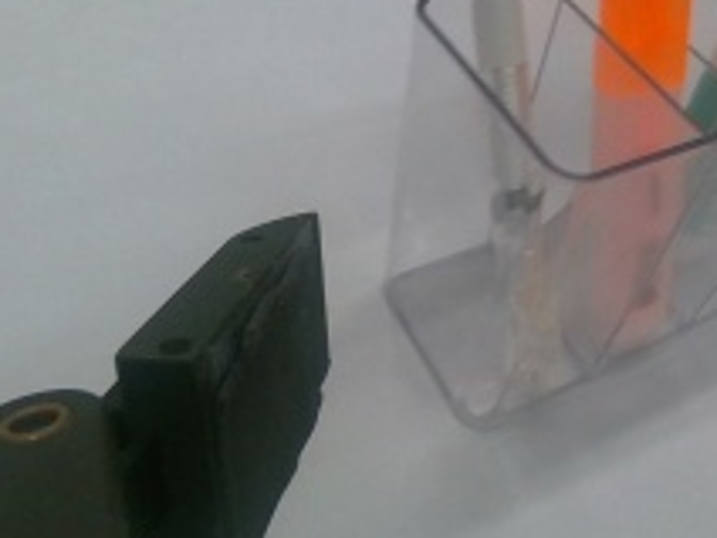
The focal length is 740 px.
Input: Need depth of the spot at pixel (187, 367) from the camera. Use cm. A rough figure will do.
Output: 7cm
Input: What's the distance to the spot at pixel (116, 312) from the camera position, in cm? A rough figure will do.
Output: 23cm
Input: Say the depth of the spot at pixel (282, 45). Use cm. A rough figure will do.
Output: 31cm
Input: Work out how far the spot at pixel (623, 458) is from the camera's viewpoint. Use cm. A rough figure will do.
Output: 20cm
